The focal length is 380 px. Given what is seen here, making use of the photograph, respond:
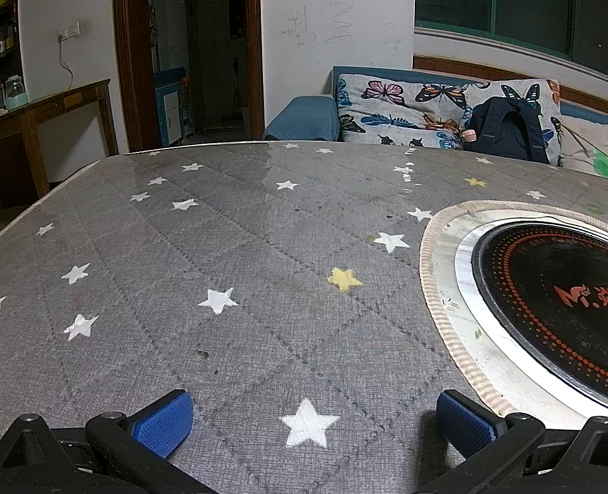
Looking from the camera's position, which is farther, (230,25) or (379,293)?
(230,25)

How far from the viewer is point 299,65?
5.466 feet

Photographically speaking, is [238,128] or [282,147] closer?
[282,147]

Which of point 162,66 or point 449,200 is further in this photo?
point 162,66

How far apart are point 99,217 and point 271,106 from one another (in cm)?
160.0

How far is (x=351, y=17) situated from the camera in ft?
4.999

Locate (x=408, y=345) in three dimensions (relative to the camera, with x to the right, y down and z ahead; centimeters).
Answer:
(4.9, 4.5, 16.7)

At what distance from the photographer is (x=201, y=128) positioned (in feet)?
10.588

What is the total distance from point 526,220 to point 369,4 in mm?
1631

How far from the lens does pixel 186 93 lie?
2769 mm

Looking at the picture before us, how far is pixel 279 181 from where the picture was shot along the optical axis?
1.167 feet

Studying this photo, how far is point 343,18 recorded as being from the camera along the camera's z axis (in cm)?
153.2

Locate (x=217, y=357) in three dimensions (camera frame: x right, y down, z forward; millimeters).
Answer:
(-39, 48, 162)

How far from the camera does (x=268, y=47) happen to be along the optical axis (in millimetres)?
1631

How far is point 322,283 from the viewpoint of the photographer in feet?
0.693

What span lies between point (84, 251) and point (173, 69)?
281.3 cm

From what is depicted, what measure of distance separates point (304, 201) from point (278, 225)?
4.8cm

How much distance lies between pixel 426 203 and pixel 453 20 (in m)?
2.299

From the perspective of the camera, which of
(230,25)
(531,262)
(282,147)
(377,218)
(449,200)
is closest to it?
(531,262)

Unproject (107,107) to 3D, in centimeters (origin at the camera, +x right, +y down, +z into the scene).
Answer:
(-105.7, -78.9, 177.6)

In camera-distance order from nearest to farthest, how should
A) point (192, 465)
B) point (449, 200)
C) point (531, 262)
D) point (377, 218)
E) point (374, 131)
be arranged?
point (192, 465), point (531, 262), point (377, 218), point (449, 200), point (374, 131)

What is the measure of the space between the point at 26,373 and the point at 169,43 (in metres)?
3.749

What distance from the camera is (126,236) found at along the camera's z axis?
0.277m
